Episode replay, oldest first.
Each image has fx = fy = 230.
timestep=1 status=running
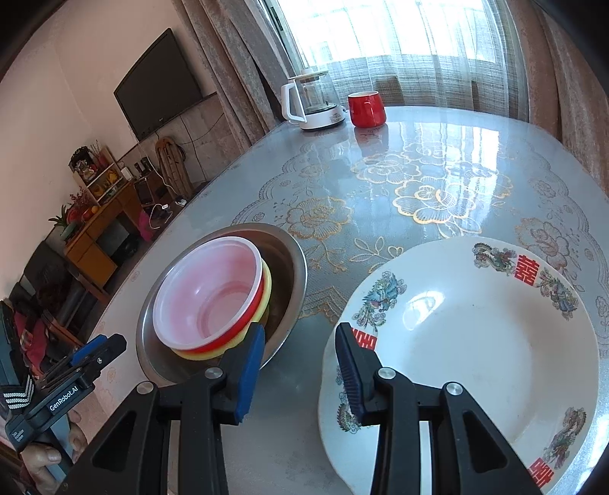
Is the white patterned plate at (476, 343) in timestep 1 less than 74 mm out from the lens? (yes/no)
No
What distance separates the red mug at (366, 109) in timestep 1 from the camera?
About 440 mm
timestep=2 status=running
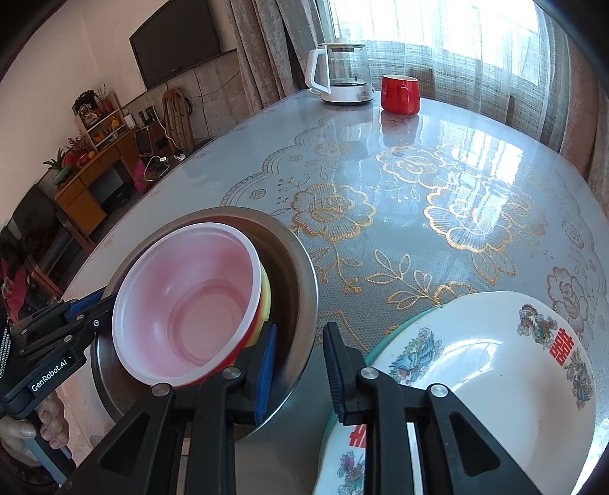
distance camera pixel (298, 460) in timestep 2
About 110 mm
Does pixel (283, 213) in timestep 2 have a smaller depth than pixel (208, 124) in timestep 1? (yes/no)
Yes
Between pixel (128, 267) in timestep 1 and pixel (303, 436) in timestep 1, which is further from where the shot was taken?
Pixel (128, 267) in timestep 1
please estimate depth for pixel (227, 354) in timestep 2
About 98 mm
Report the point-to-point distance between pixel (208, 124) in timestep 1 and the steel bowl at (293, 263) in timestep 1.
About 1573 mm
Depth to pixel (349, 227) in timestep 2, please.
About 218 mm
